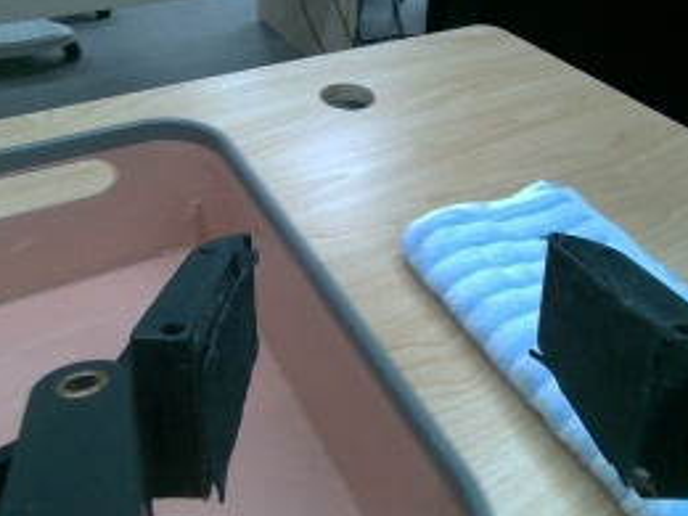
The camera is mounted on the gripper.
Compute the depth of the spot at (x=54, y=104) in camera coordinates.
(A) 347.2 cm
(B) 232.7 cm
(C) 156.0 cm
C
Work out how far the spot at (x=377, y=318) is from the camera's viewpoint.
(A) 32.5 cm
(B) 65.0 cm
A
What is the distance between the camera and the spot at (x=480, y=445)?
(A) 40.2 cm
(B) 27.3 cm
B
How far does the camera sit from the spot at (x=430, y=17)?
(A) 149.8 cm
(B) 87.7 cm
A
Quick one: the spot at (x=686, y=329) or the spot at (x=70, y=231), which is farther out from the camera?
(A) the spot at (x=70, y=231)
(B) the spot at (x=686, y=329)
A
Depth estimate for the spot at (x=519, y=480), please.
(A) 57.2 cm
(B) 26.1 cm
B
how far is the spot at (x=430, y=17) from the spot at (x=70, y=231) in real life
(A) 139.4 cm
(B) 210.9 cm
A
